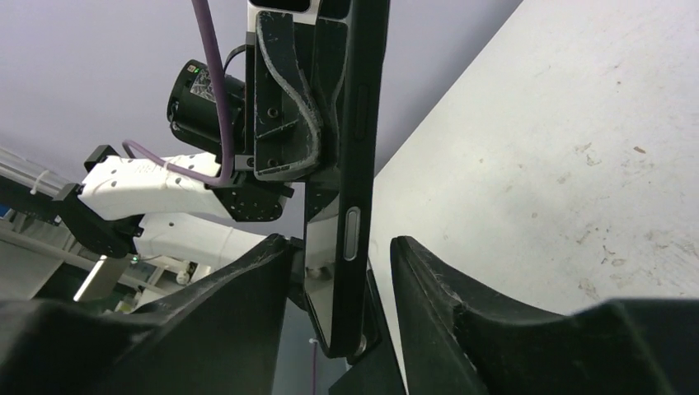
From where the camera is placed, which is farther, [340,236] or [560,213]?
[560,213]

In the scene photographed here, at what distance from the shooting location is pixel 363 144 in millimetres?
116

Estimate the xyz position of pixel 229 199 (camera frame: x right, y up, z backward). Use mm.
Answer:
(-116, -3, -354)

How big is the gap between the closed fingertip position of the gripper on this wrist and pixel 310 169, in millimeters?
35

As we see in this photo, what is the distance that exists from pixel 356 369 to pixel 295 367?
18.5 centimetres

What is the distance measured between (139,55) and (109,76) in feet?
0.23

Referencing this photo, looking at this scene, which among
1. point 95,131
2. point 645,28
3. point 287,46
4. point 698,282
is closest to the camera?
point 287,46

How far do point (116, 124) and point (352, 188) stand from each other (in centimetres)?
72.5

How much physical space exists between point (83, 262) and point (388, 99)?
10.236 feet

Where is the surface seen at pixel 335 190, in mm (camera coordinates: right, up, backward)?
(-4, 2, -132)

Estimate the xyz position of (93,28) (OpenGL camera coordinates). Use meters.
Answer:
(-0.426, 0.284, -0.594)

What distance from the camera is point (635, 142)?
13.17 inches

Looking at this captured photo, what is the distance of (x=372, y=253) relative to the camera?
2.038 ft

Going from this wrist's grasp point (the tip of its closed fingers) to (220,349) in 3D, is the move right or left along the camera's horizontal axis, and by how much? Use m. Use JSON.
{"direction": "left", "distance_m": 0.021}

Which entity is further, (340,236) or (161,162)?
(161,162)

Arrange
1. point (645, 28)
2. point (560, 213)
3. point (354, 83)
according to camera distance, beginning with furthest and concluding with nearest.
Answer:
1. point (645, 28)
2. point (560, 213)
3. point (354, 83)

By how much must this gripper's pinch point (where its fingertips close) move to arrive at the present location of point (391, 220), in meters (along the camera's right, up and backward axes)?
(0.080, -0.022, -0.477)

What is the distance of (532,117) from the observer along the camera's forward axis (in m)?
0.46

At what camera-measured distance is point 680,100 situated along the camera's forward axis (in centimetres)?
32.0

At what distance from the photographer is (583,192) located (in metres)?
0.35

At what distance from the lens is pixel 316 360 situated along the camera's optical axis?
59.1cm

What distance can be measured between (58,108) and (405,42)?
2.140ft

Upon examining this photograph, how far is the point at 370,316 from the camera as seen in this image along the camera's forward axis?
0.52 meters

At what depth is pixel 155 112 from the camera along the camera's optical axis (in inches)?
26.51

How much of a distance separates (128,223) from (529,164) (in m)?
0.50

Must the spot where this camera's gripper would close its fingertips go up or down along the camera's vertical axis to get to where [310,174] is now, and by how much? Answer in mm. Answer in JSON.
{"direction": "up", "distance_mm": 28}

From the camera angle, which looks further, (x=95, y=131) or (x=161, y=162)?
(x=95, y=131)
